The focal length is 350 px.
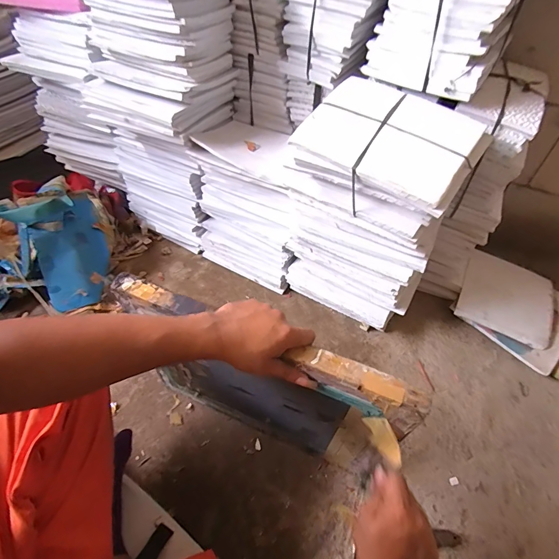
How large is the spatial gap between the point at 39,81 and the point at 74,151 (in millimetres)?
178

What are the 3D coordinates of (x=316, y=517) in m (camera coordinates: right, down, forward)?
(0.066, 0.424, 0.624)

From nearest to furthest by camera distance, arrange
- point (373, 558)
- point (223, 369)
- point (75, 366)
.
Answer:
point (75, 366)
point (373, 558)
point (223, 369)

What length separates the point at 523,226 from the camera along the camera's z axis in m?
0.94

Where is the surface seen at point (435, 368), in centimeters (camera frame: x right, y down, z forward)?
(36.3, 20.8, 81.5)

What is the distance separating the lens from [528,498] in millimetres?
647

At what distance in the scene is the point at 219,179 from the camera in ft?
2.71

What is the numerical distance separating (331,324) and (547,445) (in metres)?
0.50

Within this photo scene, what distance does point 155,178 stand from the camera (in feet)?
3.03

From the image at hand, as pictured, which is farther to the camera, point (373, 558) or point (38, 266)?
point (38, 266)

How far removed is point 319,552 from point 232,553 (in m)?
0.15

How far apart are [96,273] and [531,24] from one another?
3.552 ft

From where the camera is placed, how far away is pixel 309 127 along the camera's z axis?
24.02 inches

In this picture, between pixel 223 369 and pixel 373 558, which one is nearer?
pixel 373 558

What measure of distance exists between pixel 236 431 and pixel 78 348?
0.45 metres

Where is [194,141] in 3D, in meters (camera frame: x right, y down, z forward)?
(-0.184, -0.299, 0.757)

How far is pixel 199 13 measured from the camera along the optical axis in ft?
2.09

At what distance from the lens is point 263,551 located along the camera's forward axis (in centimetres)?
59.1

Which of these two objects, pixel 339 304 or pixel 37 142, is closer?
pixel 339 304

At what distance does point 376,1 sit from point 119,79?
1.758 feet

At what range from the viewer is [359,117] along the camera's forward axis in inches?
24.26

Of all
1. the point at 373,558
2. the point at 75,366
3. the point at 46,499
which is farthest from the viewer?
the point at 46,499

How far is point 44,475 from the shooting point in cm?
42.5
